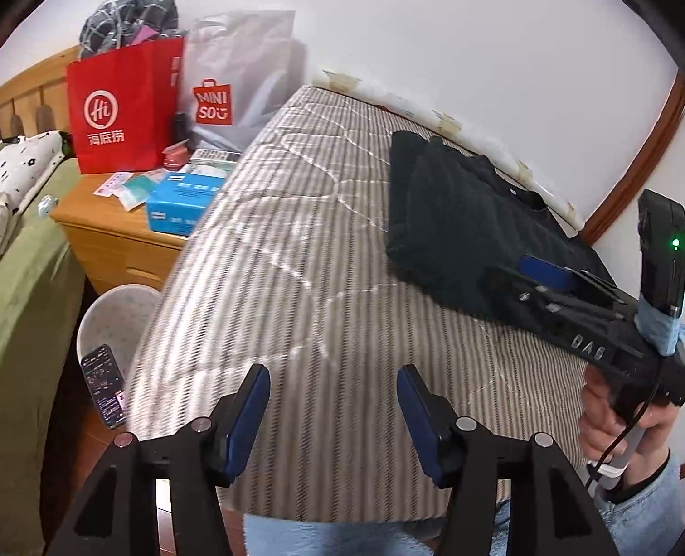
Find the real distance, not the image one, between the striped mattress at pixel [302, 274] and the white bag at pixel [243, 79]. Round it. roughly 0.44 metres
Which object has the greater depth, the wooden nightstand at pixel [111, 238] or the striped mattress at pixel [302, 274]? The wooden nightstand lies farther out.
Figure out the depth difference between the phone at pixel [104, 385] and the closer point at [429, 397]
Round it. Estimated 0.22 metres.
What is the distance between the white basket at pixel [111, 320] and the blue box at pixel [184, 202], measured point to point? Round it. approx 0.28 metres
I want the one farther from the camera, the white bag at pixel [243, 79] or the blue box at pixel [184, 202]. The white bag is farther.
